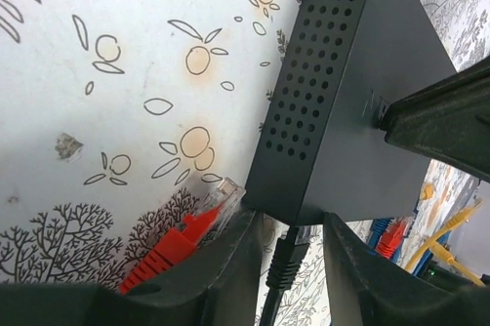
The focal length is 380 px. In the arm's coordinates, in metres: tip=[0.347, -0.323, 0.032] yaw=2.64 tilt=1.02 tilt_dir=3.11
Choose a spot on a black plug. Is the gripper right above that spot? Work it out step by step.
Black plug: at (287, 262)
Spot straight below the gripper: (263, 207)
Gap right in the picture ≈ -0.003 m
Gap up in the picture ≈ -0.019 m
Picture right, in the arm's axes = (cos(yaw), sin(yaw)) = (cos(2.64), sin(2.64)) = (-0.877, 0.481)
Picture up, in the arm's axes = (-sin(yaw), cos(yaw)) = (-0.481, -0.877)
Move = gap right × picture right + gap up × picture up = -0.003 × (-0.877, 0.481) + (-0.019) × (-0.481, -0.877) = (0.012, 0.015) m
Target = tip + move = (0.347, -0.323) + (0.012, 0.015) = (0.359, -0.308) m
Length of the move = √(0.012² + 0.015²) = 0.019 m
Lined up (within 0.02 m)? 0.019 < 0.02, so yes
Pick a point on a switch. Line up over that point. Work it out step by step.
Switch: at (351, 101)
Spot straight below the gripper: (263, 207)
Gap right in the picture ≈ 0.020 m
Gap up in the picture ≈ 0.044 m
Picture right, in the arm's axes = (cos(yaw), sin(yaw)) = (cos(2.64), sin(2.64)) = (-0.877, 0.481)
Picture up, in the arm's axes = (-sin(yaw), cos(yaw)) = (-0.481, -0.877)
Move = gap right × picture right + gap up × picture up = 0.020 × (-0.877, 0.481) + 0.044 × (-0.481, -0.877) = (-0.039, -0.029) m
Target = tip + move = (0.347, -0.323) + (-0.039, -0.029) = (0.308, -0.352) m
Length of the move = √((-0.039)² + (-0.029)²) = 0.049 m
Lined up before the move (within 0.02 m)? 0.049 ≥ 0.02, so no
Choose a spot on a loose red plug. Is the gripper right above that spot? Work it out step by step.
Loose red plug: at (195, 232)
Spot straight below the gripper: (263, 207)
Gap right in the picture ≈ -0.042 m
Gap up in the picture ≈ 0.017 m, after correcting for the viewing angle (in raw pixels, the point is below the landing spot)
Picture right, in the arm's axes = (cos(yaw), sin(yaw)) = (cos(2.64), sin(2.64)) = (-0.877, 0.481)
Picture up, in the arm's axes = (-sin(yaw), cos(yaw)) = (-0.481, -0.877)
Move = gap right × picture right + gap up × picture up = -0.042 × (-0.877, 0.481) + 0.017 × (-0.481, -0.877) = (0.029, -0.035) m
Target = tip + move = (0.347, -0.323) + (0.029, -0.035) = (0.376, -0.358) m
Length of the move = √(0.029² + (-0.035)²) = 0.045 m
Lined up (within 0.02 m)? 0.045 ≥ 0.02, so no
